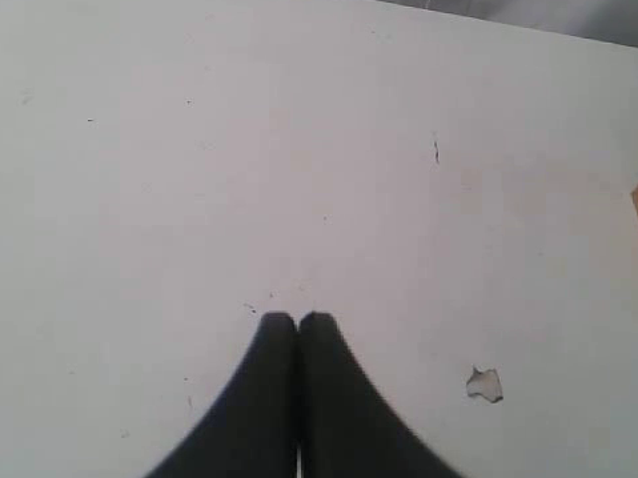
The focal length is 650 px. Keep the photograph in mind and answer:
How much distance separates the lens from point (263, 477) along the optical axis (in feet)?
0.231

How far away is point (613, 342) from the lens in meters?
0.416

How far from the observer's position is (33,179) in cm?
42.7

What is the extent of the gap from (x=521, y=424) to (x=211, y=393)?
16.4cm

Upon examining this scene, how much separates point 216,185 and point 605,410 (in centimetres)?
27.3

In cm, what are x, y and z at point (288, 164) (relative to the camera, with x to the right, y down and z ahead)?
(-2.3, -5.5, 48.4)

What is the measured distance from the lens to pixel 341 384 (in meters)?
0.092

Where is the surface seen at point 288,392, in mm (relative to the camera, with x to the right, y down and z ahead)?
(-4, 21, 91)

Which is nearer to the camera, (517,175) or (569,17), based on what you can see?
(517,175)

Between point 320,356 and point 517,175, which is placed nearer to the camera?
point 320,356

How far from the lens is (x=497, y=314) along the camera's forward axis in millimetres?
415

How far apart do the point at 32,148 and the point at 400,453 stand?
43.5 centimetres

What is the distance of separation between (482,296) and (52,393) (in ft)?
0.842

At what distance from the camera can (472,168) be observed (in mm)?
520

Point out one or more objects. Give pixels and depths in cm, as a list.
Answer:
- little scrap [484,384]: 37.6 cm

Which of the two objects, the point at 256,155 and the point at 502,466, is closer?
the point at 502,466

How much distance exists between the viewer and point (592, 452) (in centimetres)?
36.0

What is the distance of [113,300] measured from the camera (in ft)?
1.217
